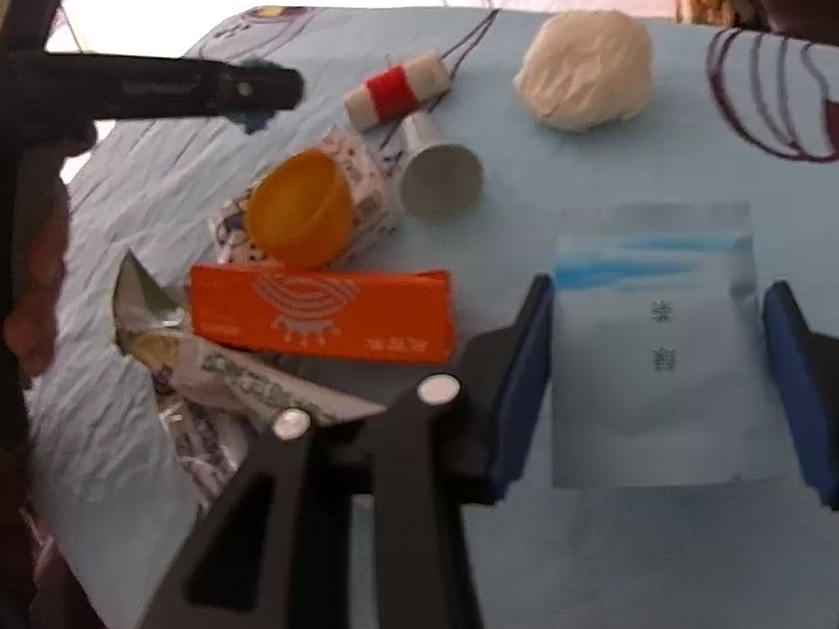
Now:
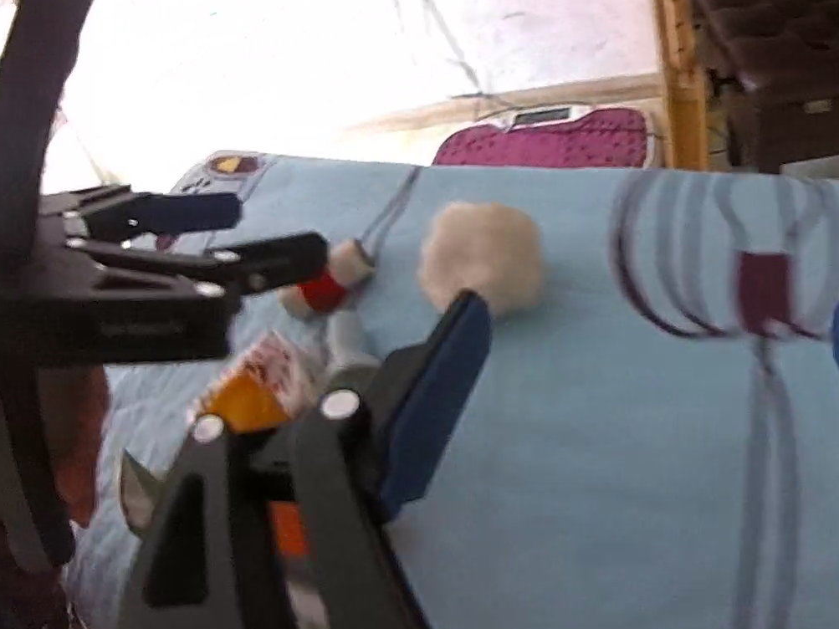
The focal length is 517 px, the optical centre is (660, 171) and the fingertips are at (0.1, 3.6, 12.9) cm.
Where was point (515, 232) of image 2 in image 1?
[632, 38]
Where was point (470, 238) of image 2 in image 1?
[584, 37]
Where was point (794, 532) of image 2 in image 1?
out of view
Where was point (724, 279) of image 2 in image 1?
[814, 118]
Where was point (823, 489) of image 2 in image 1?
out of view
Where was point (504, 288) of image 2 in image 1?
[615, 87]
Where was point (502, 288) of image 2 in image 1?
[612, 87]
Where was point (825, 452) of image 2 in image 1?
out of view
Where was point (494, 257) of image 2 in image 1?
[609, 56]
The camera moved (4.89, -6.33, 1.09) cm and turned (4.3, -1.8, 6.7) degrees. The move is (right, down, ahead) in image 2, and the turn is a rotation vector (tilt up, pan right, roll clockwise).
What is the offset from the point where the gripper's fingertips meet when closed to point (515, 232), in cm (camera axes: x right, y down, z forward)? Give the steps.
Match in image 1: (632, 38)
Lens distortion: small
Without the rotation = (632, 38) rotated by (-4.3, 1.8, -6.7) degrees = (636, 82)
Shift in y = 82 - 232 = -150 px
Pixels from centre = 82 - 171 = -89 px
Depth = (focal length · move down - pixels from centre · move ahead) / shift = (517 · (-6.33) - (-89) · 1.09) / (-150) = (-3272.61 - (-97.01)) / (-150) = -3175.6 / (-150) = 21.2 cm
Right of the camera ≈ -6.1 cm
Down from the camera ≈ 2.6 cm
Offset = (right, down, depth) - fingertips = (-6.1, 2.6, 21.2) - (0.1, 3.6, 12.9) = (-6.2, -1.0, 8.3) cm
If I closed now, would that point be between the fingertips? no
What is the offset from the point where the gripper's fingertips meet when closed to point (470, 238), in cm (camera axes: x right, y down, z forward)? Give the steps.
Match in image 1: (584, 37)
Lens distortion: small
Without the rotation = (584, 37) rotated by (-4.3, 1.8, -6.7) degrees = (589, 87)
Shift in y = 87 - 238 = -151 px
Pixels from centre = 87 - 171 = -84 px
Depth = (focal length · move down - pixels from centre · move ahead) / shift = (517 · (-6.33) - (-84) · 1.09) / (-151) = (-3272.61 - (-91.56)) / (-151) = -3181.05 / (-151) = 21.1 cm
Right of the camera ≈ -8.2 cm
Down from the camera ≈ 2.9 cm
Offset = (right, down, depth) - fingertips = (-8.2, 2.9, 21.1) - (0.1, 3.6, 12.9) = (-8.3, -0.7, 8.2) cm
If I closed now, would that point be between the fingertips? no
